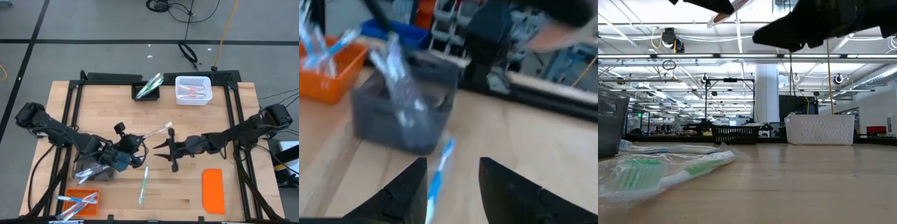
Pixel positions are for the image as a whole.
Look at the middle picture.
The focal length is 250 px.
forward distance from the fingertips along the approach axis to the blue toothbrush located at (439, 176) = 192 mm.
